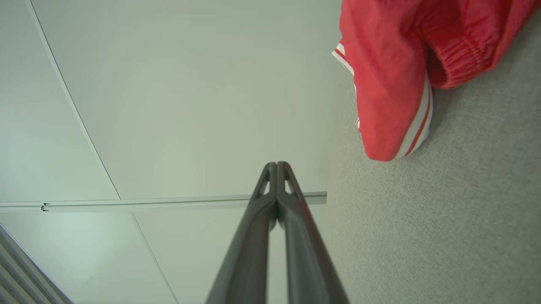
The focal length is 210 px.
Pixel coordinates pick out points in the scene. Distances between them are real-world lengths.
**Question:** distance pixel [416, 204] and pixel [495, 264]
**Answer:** 6.1cm.

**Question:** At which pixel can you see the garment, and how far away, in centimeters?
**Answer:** [392, 76], 12.3cm

